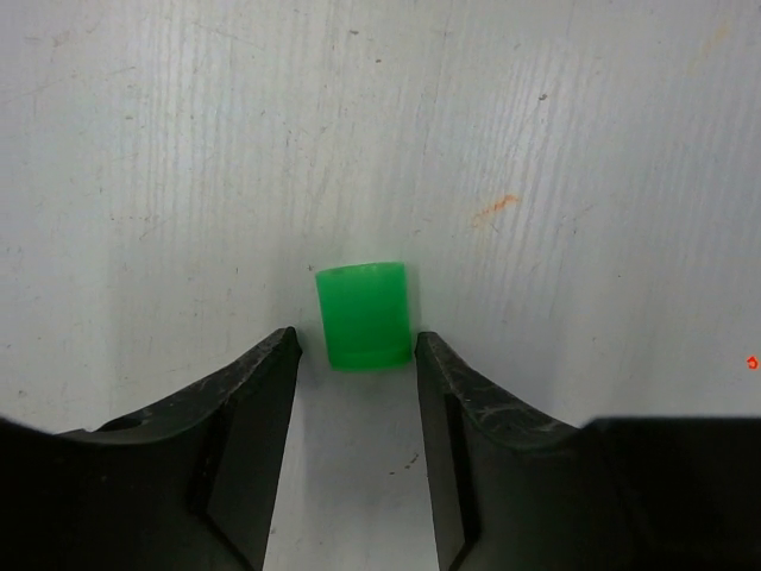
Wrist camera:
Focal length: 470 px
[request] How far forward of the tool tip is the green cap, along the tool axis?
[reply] To be level with the green cap, the gripper must still advance 0.2 in.
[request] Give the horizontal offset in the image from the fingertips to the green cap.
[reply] The left/right gap between the gripper fingers and the green cap measures 0.1 in right.
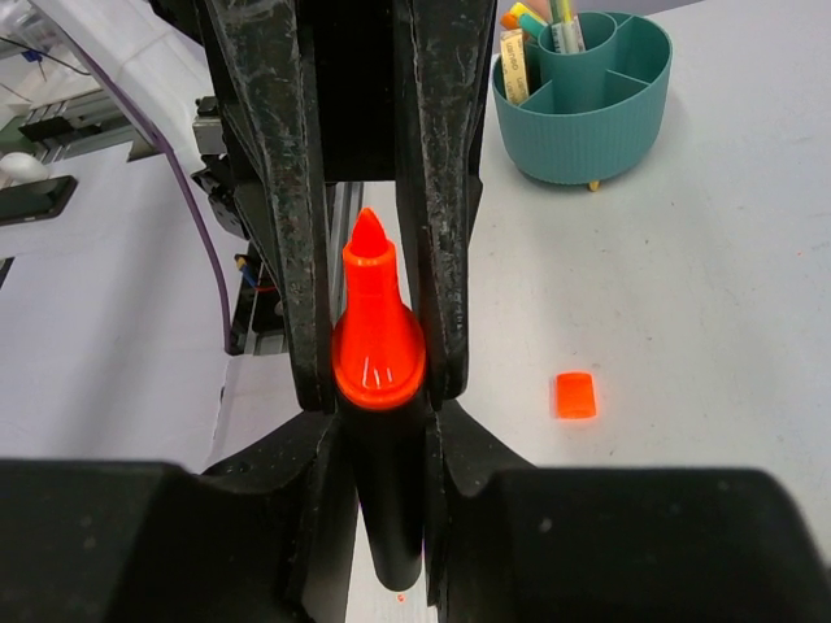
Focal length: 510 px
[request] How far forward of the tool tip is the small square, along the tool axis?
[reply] To be level with the small square, the gripper must still advance 4.4 in.
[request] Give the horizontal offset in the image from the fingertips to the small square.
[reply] The left/right gap between the gripper fingers and the small square measures 4.8 in right.
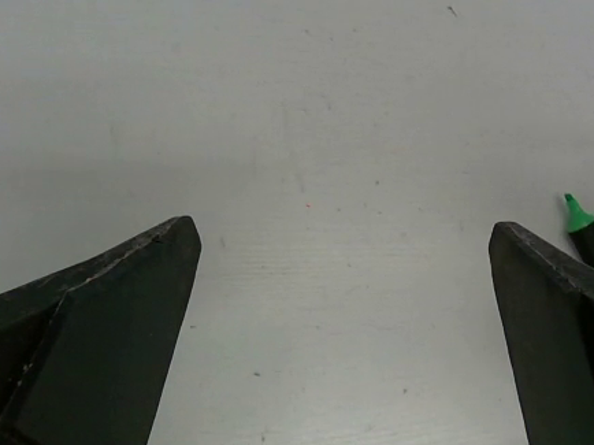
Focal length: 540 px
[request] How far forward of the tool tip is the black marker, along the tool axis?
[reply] To be level with the black marker, the gripper must still advance 5.5 in.
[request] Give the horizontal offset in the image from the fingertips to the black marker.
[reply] The left/right gap between the gripper fingers and the black marker measures 6.8 in right.
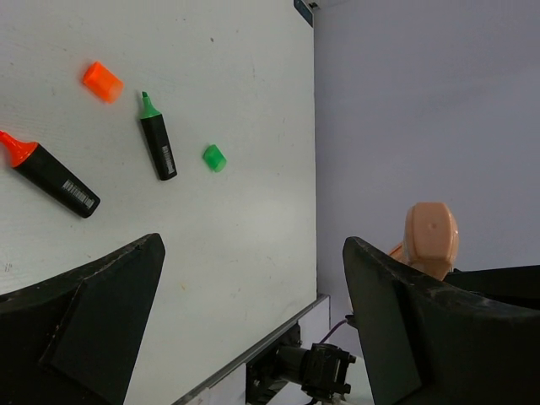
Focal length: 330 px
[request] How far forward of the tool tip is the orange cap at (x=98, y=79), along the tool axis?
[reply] To be level with the orange cap at (x=98, y=79), the gripper must still advance 8.1 in.
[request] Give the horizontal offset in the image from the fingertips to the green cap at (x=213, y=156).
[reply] The left/right gap between the gripper fingers and the green cap at (x=213, y=156) measures 2.6 in left.
